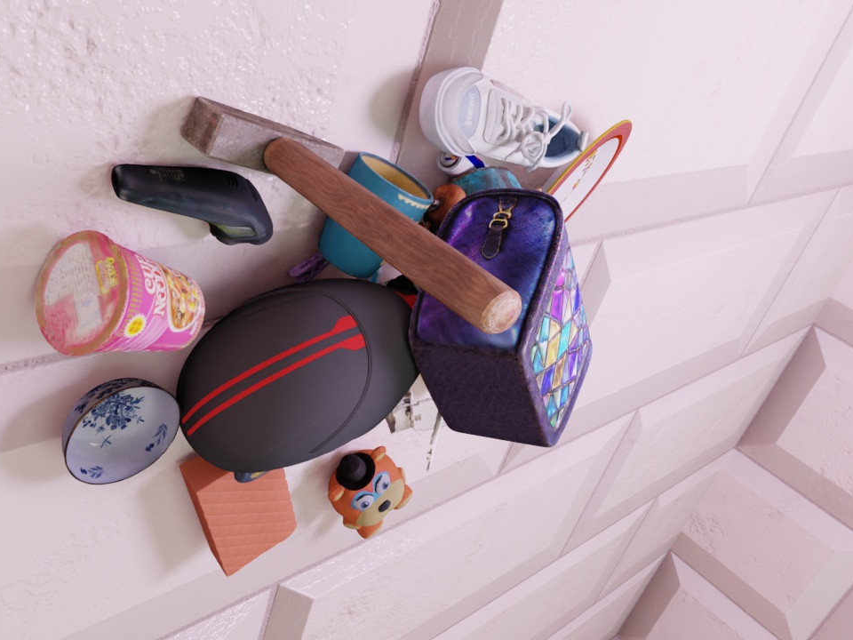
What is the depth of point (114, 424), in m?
0.732
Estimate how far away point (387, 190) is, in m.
0.774
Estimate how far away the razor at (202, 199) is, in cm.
67.8
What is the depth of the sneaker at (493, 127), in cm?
83.9
